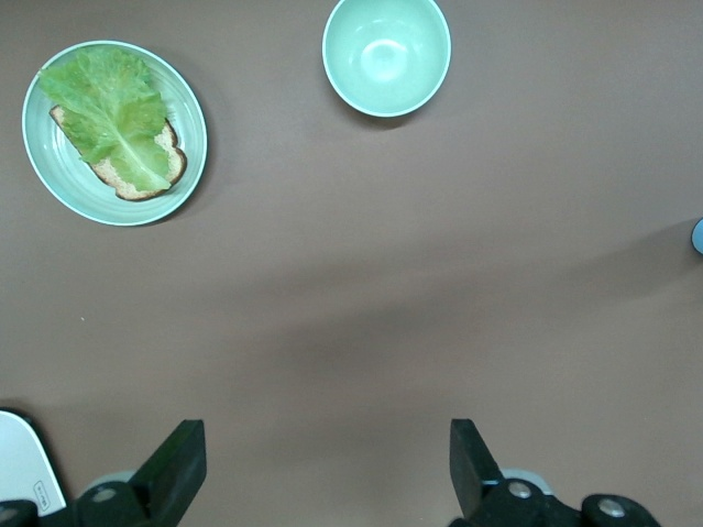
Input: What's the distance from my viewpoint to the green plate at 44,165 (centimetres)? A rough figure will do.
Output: Estimated at 48 cm.
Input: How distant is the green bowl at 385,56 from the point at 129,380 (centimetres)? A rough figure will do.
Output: Estimated: 51 cm.
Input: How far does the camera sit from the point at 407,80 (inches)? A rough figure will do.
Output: The point at 407,80 sits about 19 in away.
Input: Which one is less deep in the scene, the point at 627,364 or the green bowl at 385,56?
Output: The green bowl at 385,56 is nearer the lens.
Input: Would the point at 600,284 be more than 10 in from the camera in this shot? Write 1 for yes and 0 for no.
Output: 1
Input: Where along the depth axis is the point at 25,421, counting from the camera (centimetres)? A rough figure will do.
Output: Approximately 55 cm.
